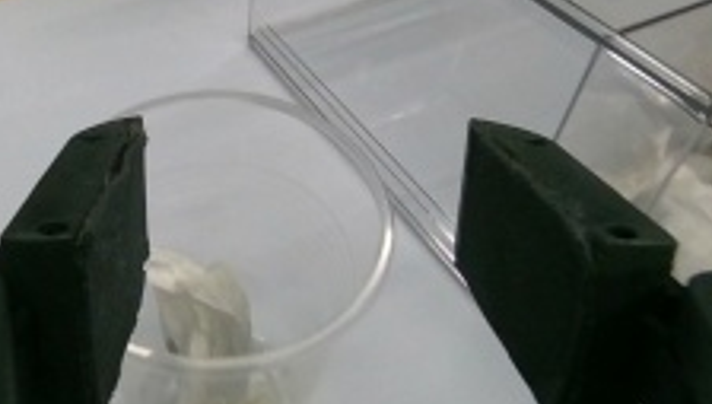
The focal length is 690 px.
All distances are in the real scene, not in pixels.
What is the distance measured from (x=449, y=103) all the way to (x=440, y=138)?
1.7 centimetres

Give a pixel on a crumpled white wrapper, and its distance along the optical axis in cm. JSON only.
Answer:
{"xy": [205, 313], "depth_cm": 16.0}

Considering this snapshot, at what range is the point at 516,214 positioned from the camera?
0.09m

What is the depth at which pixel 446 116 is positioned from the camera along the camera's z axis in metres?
0.23

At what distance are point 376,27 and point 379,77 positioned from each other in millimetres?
20

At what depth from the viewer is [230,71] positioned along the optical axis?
304 millimetres

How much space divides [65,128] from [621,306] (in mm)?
243

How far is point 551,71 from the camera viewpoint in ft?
0.59

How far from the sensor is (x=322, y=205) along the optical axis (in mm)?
164

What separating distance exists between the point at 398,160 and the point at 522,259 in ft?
0.59

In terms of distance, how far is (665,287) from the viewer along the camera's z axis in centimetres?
7.6

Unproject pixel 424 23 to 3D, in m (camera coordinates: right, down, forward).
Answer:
(0.021, -0.055, 0.216)

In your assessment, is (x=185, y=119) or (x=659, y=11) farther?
(x=659, y=11)

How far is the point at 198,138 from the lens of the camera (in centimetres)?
16.2

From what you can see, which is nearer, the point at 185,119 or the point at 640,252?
the point at 640,252

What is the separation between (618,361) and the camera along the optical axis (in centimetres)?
7.9

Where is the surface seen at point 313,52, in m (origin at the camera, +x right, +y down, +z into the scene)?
(-0.018, -0.061, 0.281)

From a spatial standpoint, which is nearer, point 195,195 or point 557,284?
point 557,284

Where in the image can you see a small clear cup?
[255, 291]
